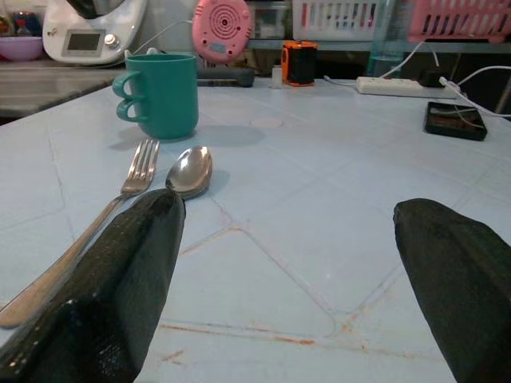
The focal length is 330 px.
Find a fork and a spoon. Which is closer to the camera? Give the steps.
Fork: at (17, 311), depth ≈ 17.3 cm
Spoon: at (188, 175), depth ≈ 28.3 cm
Compare the depths: 17.3 < 28.3
Closer: fork
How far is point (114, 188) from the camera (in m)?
0.293
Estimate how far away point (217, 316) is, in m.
0.173
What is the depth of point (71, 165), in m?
0.340
